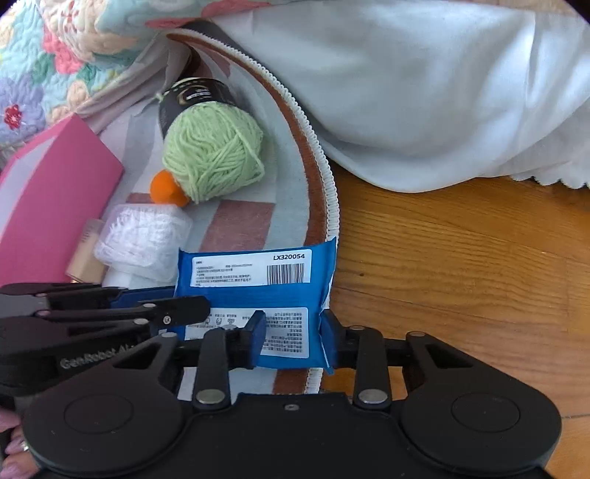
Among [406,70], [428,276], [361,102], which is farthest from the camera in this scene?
[428,276]

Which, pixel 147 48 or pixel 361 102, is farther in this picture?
pixel 147 48

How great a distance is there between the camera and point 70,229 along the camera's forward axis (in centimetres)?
22.0

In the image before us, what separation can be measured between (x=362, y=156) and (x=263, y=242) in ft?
0.318

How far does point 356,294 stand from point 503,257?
118mm

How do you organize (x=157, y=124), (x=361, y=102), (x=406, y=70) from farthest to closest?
(x=157, y=124), (x=361, y=102), (x=406, y=70)

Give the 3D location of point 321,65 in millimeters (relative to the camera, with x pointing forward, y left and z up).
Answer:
(135, -18, 113)

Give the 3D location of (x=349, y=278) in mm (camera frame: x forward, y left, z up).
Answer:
(180, -38, -16)

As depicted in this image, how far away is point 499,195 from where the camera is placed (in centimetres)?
17.8

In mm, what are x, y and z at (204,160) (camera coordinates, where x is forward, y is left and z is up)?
(163, 56, 60)

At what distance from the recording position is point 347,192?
8.14 inches

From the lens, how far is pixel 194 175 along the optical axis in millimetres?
170

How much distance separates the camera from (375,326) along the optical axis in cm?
16.3

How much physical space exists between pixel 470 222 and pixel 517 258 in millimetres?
48

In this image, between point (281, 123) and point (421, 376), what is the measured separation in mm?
173

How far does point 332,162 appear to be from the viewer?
0.717ft

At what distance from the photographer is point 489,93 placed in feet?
0.307

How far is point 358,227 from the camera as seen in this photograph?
7.61 inches

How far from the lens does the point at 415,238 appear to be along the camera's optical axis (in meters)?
0.181

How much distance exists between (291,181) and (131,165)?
221mm

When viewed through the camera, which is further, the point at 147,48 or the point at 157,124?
the point at 157,124

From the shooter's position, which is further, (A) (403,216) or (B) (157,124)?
(B) (157,124)

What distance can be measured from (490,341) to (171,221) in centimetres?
24.4
